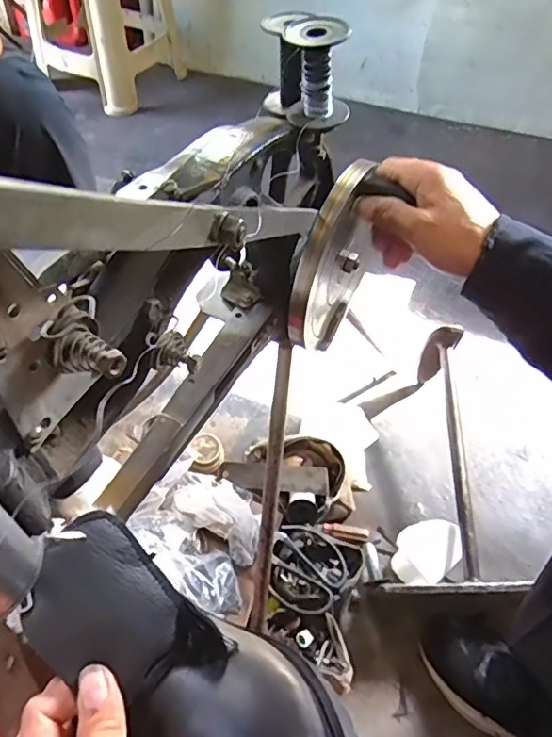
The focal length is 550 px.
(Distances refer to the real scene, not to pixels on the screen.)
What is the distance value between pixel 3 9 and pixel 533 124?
4.746ft

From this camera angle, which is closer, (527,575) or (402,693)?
(402,693)

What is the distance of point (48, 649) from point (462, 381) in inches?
33.60

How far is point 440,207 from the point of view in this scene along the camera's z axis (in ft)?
1.332

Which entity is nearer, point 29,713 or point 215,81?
point 29,713

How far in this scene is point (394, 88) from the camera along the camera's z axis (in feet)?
4.733

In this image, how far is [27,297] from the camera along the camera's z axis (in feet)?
0.658

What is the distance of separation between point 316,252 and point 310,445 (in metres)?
0.418

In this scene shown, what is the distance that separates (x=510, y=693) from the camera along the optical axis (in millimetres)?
634

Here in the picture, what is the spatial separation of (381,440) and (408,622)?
0.273 metres

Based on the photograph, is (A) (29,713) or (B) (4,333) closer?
(B) (4,333)

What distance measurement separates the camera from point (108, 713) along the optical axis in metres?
0.296

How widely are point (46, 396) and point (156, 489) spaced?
490 mm

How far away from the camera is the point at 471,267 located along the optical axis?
0.408m

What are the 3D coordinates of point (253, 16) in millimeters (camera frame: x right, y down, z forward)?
(-55, -882, 1312)

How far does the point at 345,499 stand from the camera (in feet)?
2.708

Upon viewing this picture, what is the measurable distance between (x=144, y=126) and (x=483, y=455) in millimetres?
1129

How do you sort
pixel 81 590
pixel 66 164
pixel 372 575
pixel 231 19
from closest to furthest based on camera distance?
pixel 81 590 < pixel 66 164 < pixel 372 575 < pixel 231 19

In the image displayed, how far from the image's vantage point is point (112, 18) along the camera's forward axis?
1176 mm

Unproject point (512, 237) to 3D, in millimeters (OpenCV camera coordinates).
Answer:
(170, -95, 392)

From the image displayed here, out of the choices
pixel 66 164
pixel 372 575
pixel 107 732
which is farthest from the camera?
pixel 372 575

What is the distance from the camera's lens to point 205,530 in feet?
2.365

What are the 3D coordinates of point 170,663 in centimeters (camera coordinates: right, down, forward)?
(-6.3, 17.4, 34.1)
